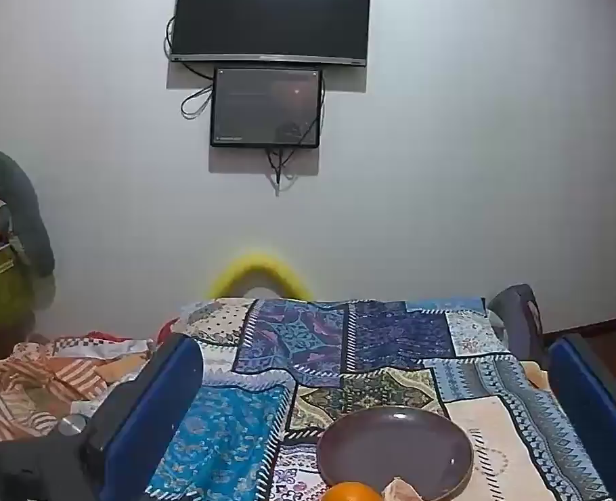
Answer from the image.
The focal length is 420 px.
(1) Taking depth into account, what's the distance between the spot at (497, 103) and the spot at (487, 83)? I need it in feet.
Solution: 0.3 ft.
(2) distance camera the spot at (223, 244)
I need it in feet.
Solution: 5.2 ft.
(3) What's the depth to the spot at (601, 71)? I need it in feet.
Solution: 5.1 ft.
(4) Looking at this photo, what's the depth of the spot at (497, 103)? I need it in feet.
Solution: 5.1 ft.
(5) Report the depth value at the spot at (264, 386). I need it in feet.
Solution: 2.1 ft.
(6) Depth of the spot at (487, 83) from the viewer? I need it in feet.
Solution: 5.0 ft.
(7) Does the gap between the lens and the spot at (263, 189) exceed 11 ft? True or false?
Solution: False.
